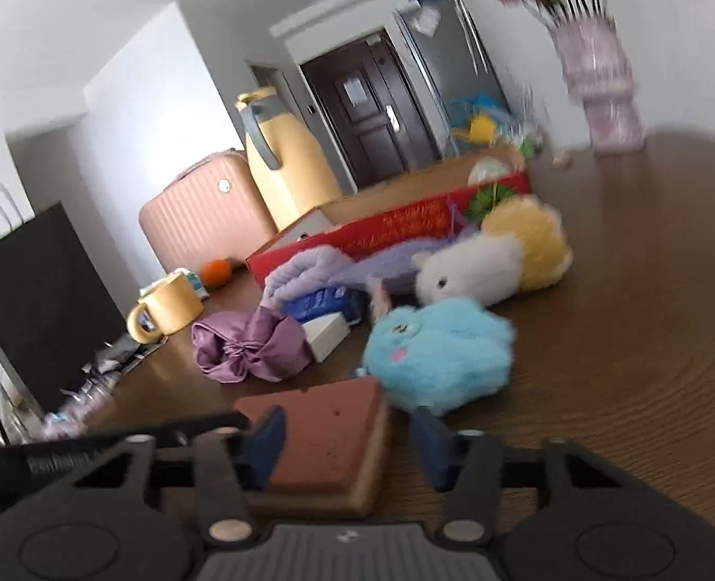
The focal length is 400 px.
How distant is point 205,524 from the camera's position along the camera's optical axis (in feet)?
0.191

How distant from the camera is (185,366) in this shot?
44.5 cm

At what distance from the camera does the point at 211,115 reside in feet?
9.132

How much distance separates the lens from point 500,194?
0.344 meters

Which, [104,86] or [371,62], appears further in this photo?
[371,62]

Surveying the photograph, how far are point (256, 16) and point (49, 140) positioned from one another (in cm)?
263.5

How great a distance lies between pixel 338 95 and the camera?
4.606 meters

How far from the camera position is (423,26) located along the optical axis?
261.6 centimetres

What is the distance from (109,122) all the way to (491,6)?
3287mm

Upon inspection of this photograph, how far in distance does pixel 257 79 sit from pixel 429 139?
2.173 m

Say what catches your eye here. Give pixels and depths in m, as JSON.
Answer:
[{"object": "black paper bag", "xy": [34, 299], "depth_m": 0.530}]

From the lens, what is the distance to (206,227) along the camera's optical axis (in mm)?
787

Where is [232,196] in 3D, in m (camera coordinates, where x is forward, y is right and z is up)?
(0.751, -0.247, 0.190)

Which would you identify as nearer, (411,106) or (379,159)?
(411,106)

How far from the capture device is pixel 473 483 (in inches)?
2.93

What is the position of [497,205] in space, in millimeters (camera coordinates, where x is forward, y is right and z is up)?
(321, 120, 74)

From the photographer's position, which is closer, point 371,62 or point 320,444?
point 320,444

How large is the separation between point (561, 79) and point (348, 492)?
1.670 m
